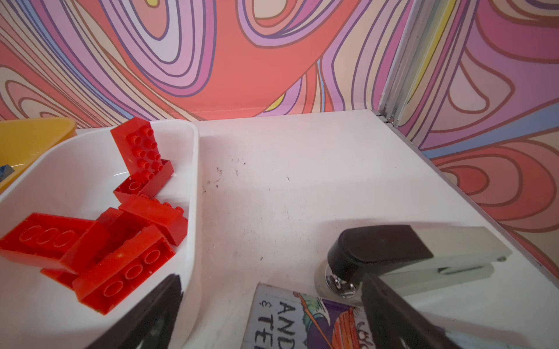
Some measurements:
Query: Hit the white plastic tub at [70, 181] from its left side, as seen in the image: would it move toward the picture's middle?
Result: yes
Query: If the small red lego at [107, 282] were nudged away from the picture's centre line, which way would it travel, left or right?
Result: left
